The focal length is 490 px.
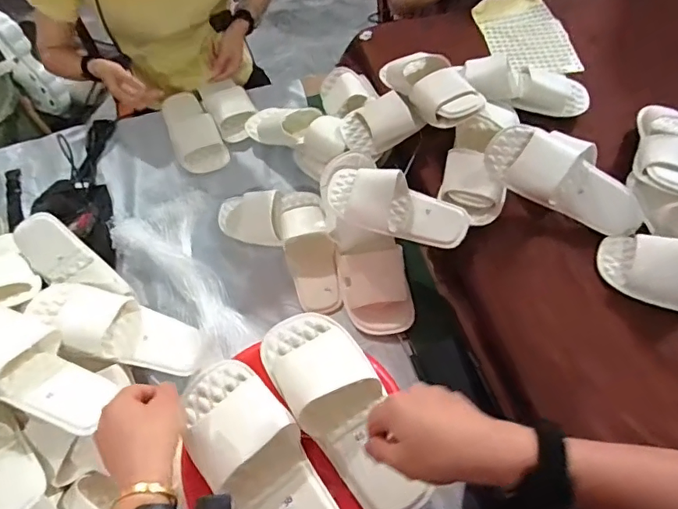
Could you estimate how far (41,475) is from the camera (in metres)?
0.626

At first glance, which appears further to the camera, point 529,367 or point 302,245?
point 302,245

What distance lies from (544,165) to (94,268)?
2.487 ft

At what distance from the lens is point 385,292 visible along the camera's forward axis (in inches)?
32.42

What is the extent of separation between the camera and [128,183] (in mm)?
982

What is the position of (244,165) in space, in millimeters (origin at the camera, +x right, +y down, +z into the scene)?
(-194, -184, 1008)

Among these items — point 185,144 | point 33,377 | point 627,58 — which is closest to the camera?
point 33,377

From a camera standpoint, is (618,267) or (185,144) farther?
(185,144)

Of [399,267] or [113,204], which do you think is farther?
[113,204]

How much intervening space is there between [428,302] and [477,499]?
51.3 centimetres

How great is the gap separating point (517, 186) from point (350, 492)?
1.767 ft

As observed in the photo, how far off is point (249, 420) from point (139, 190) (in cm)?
64.3

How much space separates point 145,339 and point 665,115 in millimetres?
937

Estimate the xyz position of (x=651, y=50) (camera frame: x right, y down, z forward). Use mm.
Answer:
(688, -449, 1079)

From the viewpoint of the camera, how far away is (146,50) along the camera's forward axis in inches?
46.04

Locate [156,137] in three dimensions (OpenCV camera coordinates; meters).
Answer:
(-0.388, -0.250, 1.042)

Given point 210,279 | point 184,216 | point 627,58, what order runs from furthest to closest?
point 627,58, point 184,216, point 210,279

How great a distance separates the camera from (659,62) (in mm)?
1073

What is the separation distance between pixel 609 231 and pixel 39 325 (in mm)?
892

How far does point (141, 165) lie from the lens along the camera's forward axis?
100.8 centimetres

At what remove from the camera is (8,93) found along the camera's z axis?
119.4 cm

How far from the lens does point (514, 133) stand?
791mm

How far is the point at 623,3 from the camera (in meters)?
1.121
